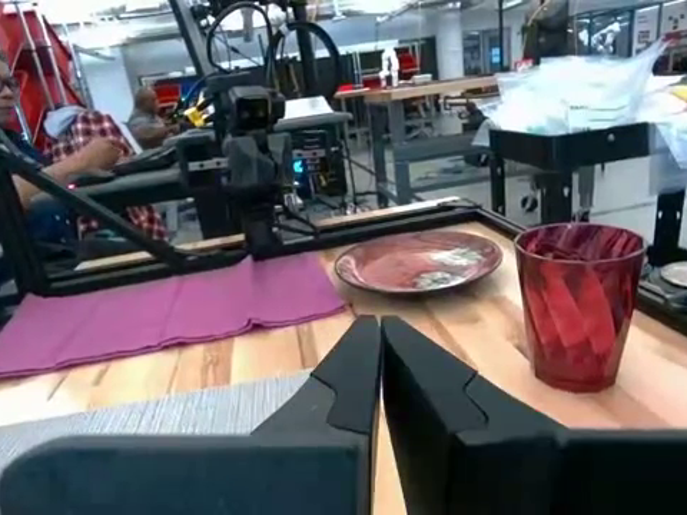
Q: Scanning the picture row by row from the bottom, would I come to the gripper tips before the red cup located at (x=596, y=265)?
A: Yes
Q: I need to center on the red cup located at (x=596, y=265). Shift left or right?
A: Right
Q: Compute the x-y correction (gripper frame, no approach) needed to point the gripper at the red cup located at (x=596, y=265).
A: Right 17.1 centimeters; down 6.2 centimeters
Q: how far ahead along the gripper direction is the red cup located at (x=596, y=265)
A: 20.5 centimeters
